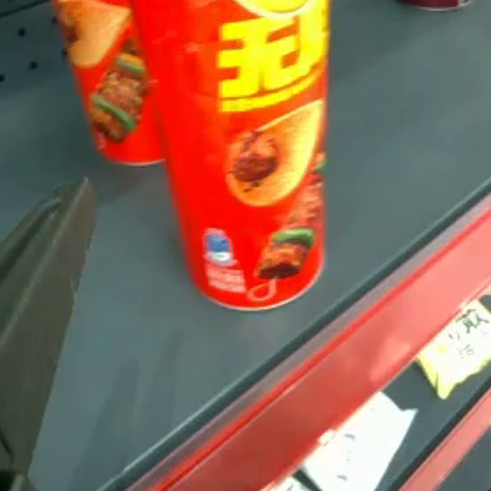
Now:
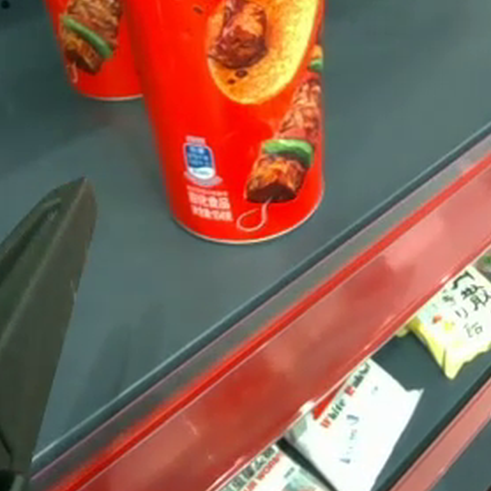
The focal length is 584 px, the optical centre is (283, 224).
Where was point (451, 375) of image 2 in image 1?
[443, 396]
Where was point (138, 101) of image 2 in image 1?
[159, 167]
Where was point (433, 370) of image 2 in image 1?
[427, 391]
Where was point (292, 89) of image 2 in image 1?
[298, 191]
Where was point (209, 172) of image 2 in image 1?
[226, 255]
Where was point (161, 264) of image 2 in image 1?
[183, 328]
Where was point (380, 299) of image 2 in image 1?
[372, 358]
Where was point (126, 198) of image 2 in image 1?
[150, 264]
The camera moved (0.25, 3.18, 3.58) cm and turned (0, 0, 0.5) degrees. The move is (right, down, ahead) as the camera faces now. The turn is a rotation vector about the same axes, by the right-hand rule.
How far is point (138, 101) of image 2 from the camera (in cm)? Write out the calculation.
Match in image 1: (159, 167)
Lens distortion: small
With the camera's turn undone = (159, 167) rotated by (0, 0, -0.5) degrees = (159, 168)
Parallax in y = 168 - 101 = 67 px
Pixels from centre = 168 - 224 = -56 px
Depth = (focal length * move down - pixels from centre * move ahead) / parallax = (584 * 3.18 - (-56) * 3.58) / 67 = (1857.12 - (-200.48)) / 67 = 2057.6 / 67 = 30.7 cm
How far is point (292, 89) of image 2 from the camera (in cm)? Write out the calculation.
Match in image 1: (298, 191)
Lens distortion: small
With the camera's turn undone = (298, 191) rotated by (0, 0, -0.5) degrees = (298, 191)
Parallax in y = 191 - 89 = 102 px
Pixels from centre = 191 - 224 = -33 px
Depth = (focal length * move down - pixels from centre * move ahead) / parallax = (584 * 3.18 - (-33) * 3.58) / 102 = (1857.12 - (-118.14)) / 102 = 1975.26 / 102 = 19.4 cm
